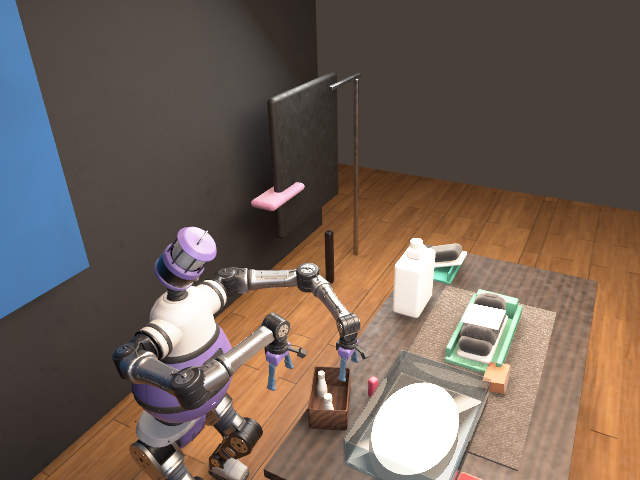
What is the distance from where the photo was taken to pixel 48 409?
8.641ft

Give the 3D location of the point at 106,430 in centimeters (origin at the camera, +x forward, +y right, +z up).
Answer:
(289.3, -116.3, -103.7)

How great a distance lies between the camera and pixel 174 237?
319.3 cm

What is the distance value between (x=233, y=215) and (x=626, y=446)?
266.7 cm

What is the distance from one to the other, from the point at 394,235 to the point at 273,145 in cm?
184.4

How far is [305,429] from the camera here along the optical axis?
1914mm

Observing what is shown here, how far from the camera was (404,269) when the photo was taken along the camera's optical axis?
2358 millimetres

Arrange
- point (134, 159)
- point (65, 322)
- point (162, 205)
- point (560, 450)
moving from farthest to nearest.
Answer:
1. point (162, 205)
2. point (134, 159)
3. point (65, 322)
4. point (560, 450)

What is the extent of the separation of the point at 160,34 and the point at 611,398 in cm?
316.4

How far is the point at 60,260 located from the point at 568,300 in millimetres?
2386

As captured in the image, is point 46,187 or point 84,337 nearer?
point 46,187

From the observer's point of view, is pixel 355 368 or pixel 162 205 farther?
pixel 162 205

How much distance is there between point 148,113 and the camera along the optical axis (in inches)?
110.66

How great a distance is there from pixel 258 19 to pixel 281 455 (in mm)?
2753

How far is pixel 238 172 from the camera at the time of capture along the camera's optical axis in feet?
11.914

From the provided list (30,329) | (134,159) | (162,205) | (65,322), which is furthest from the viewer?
(162,205)

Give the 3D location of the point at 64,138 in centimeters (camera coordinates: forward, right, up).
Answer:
(240.2, -115.5, 45.9)

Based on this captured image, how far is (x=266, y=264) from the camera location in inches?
166.10

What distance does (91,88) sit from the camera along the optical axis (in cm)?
247.2

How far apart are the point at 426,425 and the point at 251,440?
0.891 m

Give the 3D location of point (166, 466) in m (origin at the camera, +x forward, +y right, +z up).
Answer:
(2.111, -0.610, -0.900)

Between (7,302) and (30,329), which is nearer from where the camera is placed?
(7,302)

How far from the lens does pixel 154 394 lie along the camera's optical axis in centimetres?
191.5
